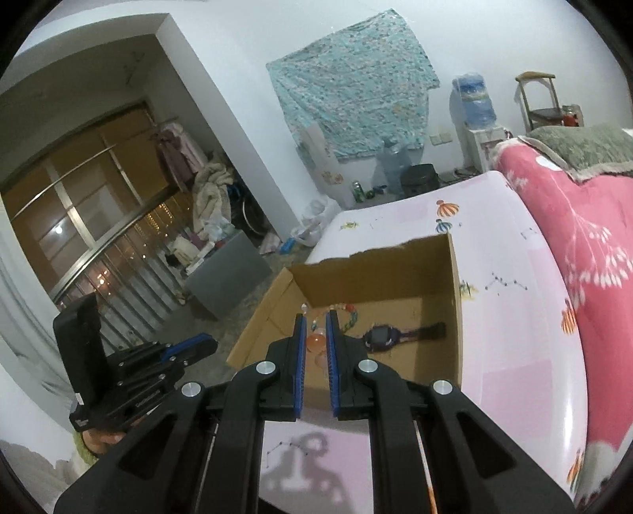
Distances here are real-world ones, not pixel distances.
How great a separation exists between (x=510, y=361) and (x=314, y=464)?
27.9 centimetres

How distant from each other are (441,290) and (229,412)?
1.227 ft

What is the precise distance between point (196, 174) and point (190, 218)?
23.13 inches

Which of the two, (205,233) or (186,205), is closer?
(205,233)

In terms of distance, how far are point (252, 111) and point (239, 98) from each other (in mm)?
153

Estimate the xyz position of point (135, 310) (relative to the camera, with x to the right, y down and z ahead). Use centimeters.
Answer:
(-178.2, 48.9, 191.8)

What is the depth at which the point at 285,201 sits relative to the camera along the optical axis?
71.89 inches

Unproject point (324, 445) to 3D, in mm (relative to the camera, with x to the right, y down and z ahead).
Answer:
(14, 242, 254)

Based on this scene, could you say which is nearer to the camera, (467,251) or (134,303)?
(467,251)

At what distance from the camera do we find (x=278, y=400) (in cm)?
6.5

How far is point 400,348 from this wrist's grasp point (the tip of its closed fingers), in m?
0.244

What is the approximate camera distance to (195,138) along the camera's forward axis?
2179 mm

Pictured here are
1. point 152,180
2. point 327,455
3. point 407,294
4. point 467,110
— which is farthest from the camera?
point 152,180

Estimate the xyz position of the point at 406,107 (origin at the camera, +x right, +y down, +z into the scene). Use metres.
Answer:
(0.706, -1.176, 1.497)

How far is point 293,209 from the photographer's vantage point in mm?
1867

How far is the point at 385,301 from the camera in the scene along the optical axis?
408 mm

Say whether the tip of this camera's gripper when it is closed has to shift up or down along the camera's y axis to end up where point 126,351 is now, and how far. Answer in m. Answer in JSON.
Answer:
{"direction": "down", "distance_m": 0.064}

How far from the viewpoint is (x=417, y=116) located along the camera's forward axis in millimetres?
1507

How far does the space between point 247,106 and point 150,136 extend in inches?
61.56

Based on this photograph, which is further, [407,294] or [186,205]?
[186,205]

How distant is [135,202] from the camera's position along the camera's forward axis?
6.941ft

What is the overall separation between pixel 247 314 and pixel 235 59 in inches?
80.12

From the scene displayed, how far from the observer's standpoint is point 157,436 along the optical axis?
4.4 cm

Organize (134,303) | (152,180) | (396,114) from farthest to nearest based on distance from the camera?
(152,180) → (134,303) → (396,114)

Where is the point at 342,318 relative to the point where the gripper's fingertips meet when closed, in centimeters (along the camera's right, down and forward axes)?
(5.0, 6.7, 29.9)

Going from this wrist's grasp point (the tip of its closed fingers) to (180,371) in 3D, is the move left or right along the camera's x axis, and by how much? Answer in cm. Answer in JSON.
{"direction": "left", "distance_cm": 12.3}

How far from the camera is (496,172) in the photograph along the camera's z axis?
0.488 meters
